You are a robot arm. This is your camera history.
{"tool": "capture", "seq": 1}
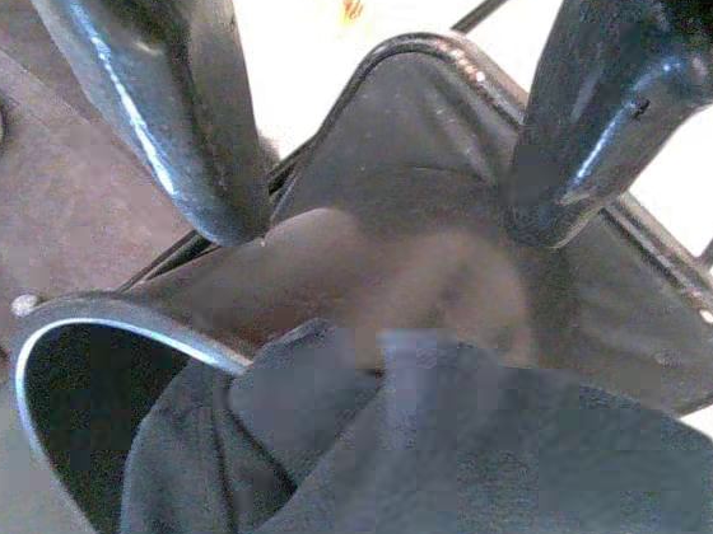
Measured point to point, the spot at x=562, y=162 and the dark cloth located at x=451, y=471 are 2.6 in apart.
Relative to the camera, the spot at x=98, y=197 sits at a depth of 26.7 in.
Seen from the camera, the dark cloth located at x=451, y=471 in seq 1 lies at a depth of 4.1 in.
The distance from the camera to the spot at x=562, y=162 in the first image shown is 2.9 in.
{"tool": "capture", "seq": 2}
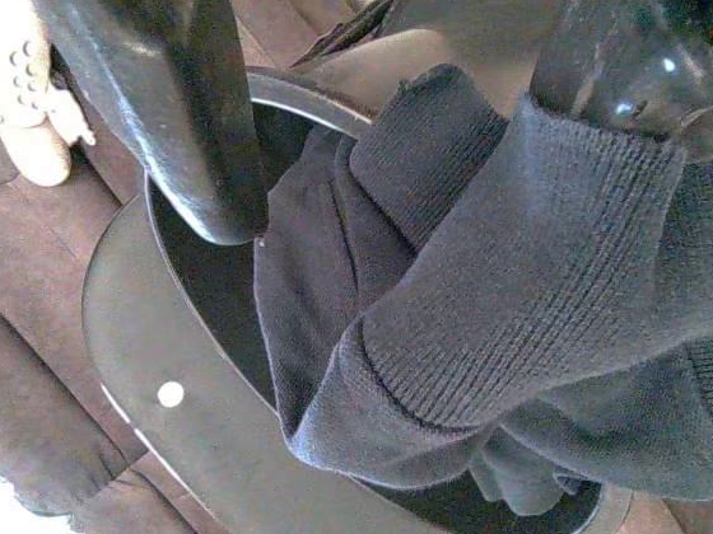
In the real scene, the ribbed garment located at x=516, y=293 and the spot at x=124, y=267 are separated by 16.1 in, point to point.
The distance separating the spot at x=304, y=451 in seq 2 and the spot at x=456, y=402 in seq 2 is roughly 2.1 in.
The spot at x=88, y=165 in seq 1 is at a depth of 27.0 in.
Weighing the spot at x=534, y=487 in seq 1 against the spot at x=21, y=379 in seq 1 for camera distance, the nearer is the spot at x=534, y=487 in seq 1.
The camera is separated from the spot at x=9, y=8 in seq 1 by 30.0 in.
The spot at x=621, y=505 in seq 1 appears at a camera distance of 4.2 in.
